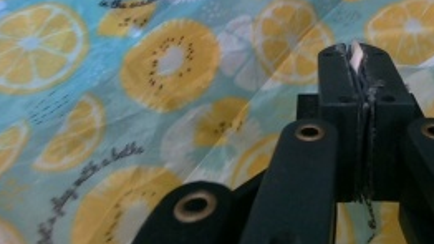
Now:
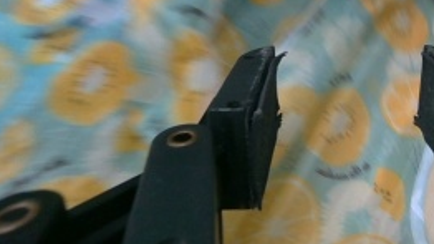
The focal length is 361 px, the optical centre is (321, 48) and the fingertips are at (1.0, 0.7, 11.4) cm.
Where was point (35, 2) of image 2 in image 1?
out of view
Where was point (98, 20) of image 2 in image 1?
out of view
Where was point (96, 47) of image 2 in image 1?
[174, 24]
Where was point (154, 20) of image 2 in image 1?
[237, 3]
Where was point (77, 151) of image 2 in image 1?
[152, 140]
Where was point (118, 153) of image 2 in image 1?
[196, 146]
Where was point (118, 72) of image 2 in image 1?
[196, 54]
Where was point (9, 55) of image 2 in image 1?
[79, 21]
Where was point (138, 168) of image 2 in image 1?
[219, 164]
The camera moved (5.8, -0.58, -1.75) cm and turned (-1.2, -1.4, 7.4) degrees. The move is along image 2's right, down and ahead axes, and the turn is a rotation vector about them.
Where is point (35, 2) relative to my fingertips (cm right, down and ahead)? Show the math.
In image 1: out of view, so can't triangulate
Depth by eye ≈ 22.6 cm
Right of the camera ≈ -18.1 cm
Down from the camera ≈ -2.9 cm
Offset = (right, down, depth) - fingertips = (-18.1, -2.9, 22.6) - (1.0, 0.7, 11.4) = (-19.1, -3.6, 11.2) cm
If I closed now, would that point be between the fingertips? no
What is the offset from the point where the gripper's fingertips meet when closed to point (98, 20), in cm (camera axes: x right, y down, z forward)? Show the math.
In image 1: out of view, so can't triangulate
Depth by eye ≈ 21.9 cm
Right of the camera ≈ -13.7 cm
Down from the camera ≈ -1.7 cm
Offset = (right, down, depth) - fingertips = (-13.7, -1.7, 21.9) - (1.0, 0.7, 11.4) = (-14.7, -2.4, 10.5) cm
If I closed now, would that point be between the fingertips? no
